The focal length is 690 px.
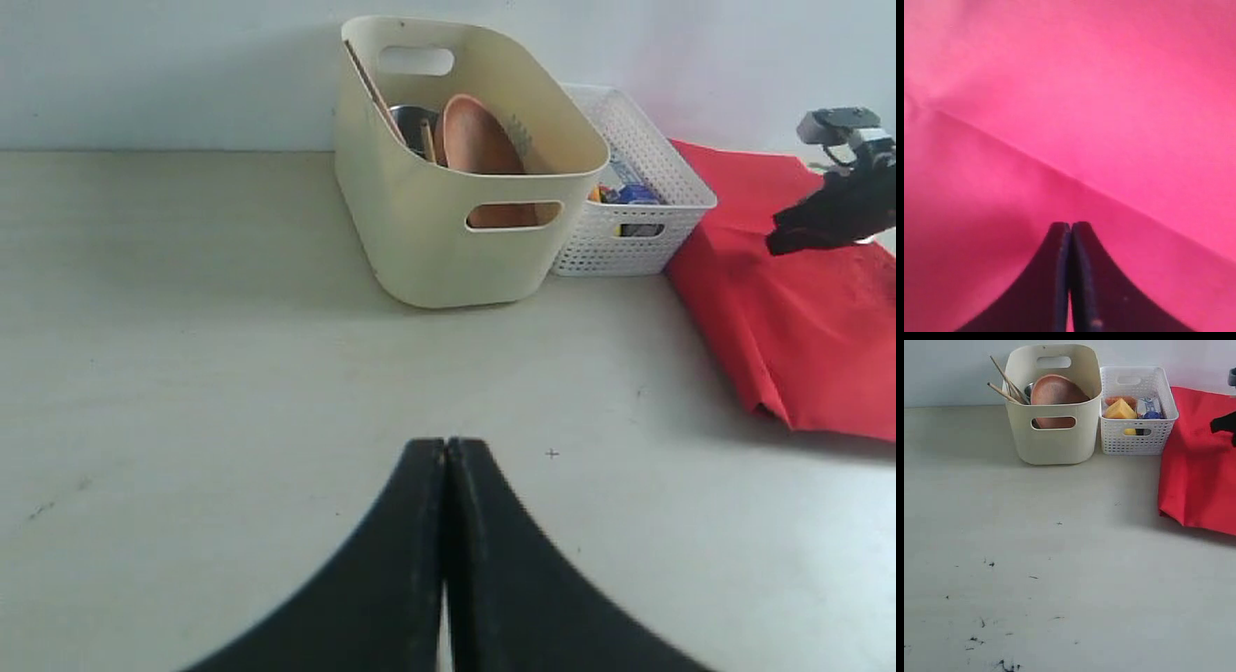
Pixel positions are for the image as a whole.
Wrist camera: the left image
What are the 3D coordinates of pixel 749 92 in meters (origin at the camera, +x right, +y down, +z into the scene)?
(0.371, -0.258, 0.846)

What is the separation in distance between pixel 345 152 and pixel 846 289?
50.5 cm

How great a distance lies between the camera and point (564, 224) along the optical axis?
1.783ft

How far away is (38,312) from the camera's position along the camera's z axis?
1.584 ft

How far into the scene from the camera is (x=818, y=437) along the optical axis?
56.1 centimetres

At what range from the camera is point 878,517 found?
0.513m

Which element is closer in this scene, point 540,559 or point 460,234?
point 540,559

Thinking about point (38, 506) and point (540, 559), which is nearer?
point (540, 559)

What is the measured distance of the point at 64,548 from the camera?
0.375 metres

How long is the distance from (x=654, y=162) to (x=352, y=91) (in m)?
0.328

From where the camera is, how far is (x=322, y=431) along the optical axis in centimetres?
46.2

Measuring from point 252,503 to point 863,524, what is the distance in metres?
0.431

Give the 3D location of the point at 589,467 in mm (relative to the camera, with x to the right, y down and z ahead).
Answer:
(102, 115, 489)

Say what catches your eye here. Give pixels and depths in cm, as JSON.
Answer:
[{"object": "white lattice basket", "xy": [618, 243], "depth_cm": 63.2}, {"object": "cream bin", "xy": [434, 238], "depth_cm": 50.8}, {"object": "red cloth", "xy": [797, 320], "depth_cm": 62.5}]

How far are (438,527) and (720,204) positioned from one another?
762 mm

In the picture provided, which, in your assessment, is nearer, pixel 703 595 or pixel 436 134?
pixel 703 595

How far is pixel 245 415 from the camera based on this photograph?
45.8 cm

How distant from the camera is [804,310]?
638mm
